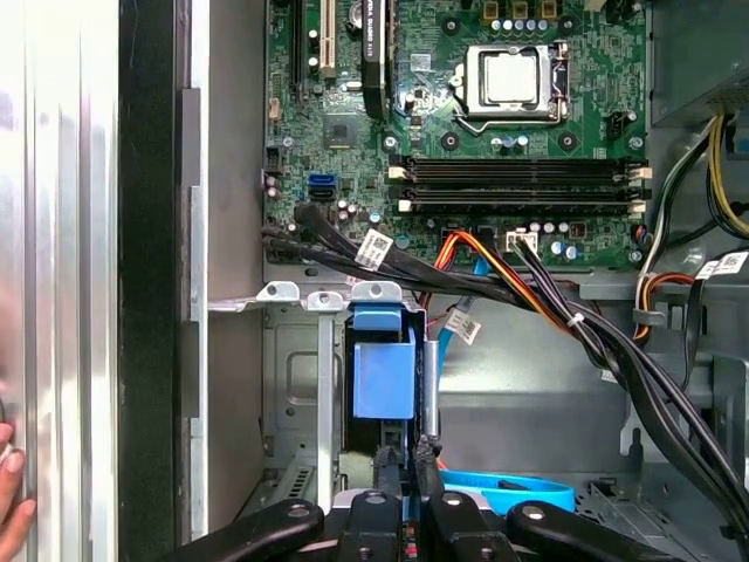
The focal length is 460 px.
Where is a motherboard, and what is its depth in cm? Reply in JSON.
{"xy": [468, 116], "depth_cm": 29.4}
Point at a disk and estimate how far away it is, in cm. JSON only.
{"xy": [384, 377], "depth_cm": 16.0}
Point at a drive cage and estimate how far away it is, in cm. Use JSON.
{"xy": [327, 398], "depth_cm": 16.3}
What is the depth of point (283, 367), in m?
0.315
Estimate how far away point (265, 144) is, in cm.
30.0
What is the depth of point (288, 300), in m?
0.159
